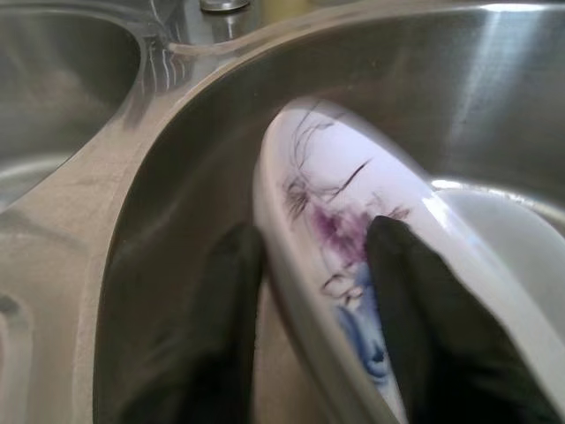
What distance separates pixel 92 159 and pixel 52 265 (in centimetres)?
5.2

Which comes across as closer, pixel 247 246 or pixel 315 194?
pixel 247 246

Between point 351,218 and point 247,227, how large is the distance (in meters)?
0.062

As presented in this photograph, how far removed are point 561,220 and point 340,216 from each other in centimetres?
21.0

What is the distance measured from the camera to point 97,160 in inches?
5.36

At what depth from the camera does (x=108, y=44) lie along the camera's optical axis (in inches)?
10.70

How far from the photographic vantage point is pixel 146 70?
20.6 centimetres

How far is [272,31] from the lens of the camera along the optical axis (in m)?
0.234

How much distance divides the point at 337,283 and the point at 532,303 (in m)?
0.166

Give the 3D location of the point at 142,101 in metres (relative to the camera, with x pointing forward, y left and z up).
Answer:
(0.173, 0.067, 0.051)

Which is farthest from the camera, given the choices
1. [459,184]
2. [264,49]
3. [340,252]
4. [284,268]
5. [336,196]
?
[459,184]

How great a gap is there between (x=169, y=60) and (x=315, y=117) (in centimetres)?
10.3

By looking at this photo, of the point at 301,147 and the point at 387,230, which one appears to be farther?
the point at 301,147

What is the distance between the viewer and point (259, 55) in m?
0.214

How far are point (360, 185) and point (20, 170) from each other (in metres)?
0.379

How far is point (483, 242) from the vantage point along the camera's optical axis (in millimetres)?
240

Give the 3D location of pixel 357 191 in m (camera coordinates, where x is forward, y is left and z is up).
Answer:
(0.156, -0.033, 0.007)

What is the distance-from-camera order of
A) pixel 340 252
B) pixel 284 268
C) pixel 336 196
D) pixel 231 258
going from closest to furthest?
pixel 231 258 < pixel 284 268 < pixel 340 252 < pixel 336 196

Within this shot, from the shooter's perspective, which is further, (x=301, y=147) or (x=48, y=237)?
(x=301, y=147)

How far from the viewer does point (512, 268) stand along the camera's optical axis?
0.224m

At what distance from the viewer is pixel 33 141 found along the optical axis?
0.364 m

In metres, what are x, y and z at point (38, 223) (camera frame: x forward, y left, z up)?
(0.111, 0.076, -0.005)

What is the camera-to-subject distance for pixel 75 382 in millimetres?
75
